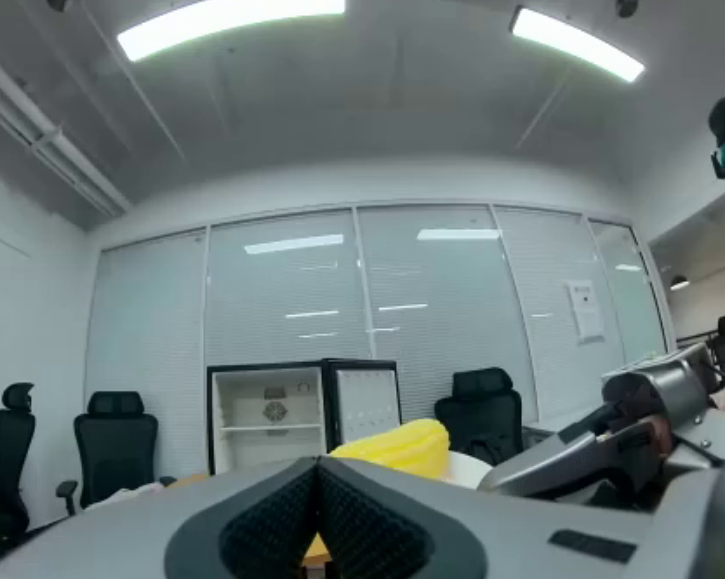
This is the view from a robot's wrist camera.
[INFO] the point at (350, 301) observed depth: 160 cm
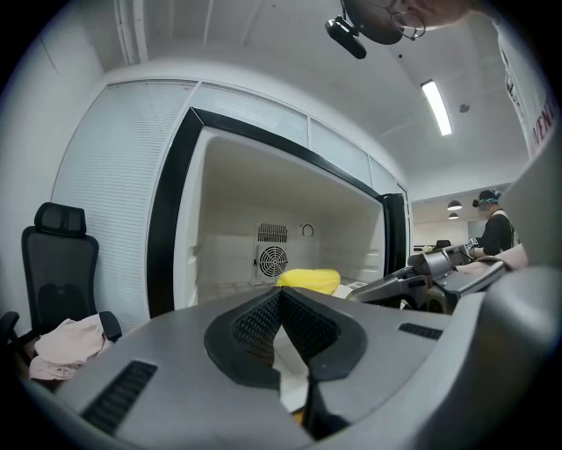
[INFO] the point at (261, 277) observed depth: 31 cm
